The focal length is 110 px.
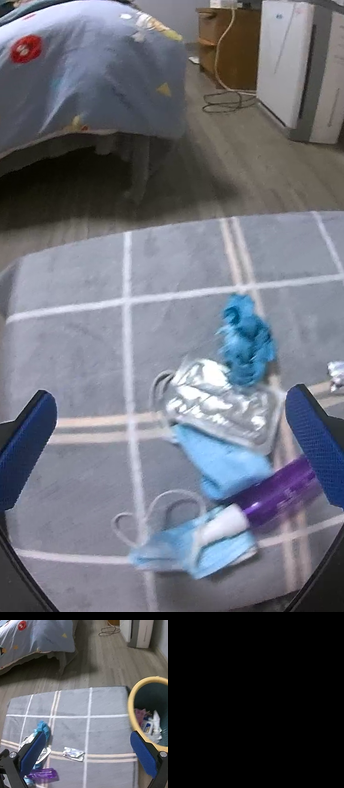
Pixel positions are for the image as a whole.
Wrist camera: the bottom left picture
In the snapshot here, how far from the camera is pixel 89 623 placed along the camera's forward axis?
1.295 metres

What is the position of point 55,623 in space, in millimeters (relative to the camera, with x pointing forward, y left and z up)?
(474, 176, 475)

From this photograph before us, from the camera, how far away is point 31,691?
750 millimetres

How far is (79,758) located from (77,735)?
0.068 meters

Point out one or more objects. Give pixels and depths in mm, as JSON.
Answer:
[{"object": "bin", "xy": [132, 701], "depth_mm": 278}]

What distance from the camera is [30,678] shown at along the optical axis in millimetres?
829

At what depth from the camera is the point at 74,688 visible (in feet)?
2.235

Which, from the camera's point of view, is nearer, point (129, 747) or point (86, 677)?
point (129, 747)

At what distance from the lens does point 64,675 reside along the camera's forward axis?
76.0 cm

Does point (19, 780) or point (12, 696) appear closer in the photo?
point (19, 780)

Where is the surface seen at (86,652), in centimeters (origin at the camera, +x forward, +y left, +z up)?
(86.2, -1.7, 45.9)

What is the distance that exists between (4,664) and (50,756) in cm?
93.7

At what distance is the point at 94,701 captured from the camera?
0.341 metres

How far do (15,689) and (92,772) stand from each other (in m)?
0.924

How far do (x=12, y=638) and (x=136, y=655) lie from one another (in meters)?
1.020

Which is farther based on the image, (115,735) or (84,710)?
(84,710)

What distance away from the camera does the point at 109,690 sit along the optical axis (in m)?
0.349

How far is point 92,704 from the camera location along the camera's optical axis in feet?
1.108
